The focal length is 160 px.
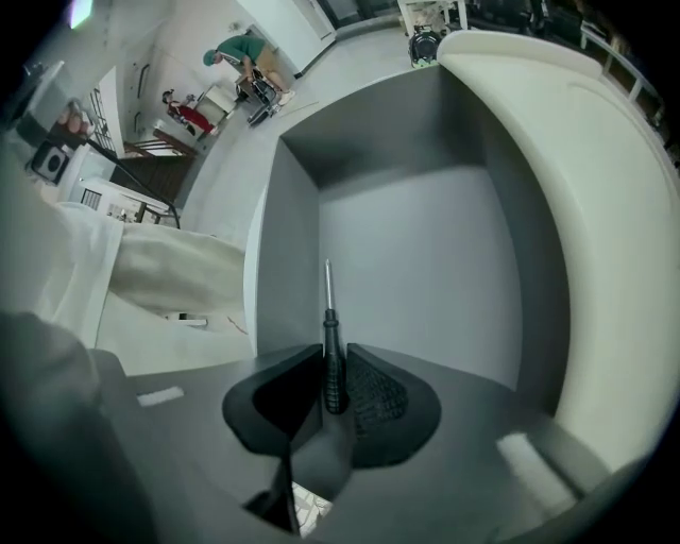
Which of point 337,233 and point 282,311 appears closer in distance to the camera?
point 282,311

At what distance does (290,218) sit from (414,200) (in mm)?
88

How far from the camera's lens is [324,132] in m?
0.100

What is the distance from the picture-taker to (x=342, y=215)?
0.416 ft

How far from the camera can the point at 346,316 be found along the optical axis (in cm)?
11.9

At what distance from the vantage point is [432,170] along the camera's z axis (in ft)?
0.318

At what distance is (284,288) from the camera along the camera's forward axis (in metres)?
0.096

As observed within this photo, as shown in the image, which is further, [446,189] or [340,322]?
[340,322]

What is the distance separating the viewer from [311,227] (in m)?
0.128

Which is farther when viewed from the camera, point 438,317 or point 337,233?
point 337,233

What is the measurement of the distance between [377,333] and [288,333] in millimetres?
56

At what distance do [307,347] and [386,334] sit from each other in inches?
2.04

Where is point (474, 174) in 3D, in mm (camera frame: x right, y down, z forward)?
(94, -64, 83)

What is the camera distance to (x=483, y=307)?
72 mm

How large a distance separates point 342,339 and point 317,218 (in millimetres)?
103

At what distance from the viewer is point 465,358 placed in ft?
0.230

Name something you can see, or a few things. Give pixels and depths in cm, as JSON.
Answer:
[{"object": "box", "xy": [425, 266], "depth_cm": 9.2}, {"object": "screwdriver", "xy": [332, 329], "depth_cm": 11.8}]

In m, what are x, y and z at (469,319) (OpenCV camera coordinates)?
(0.074, 0.030, 0.074)
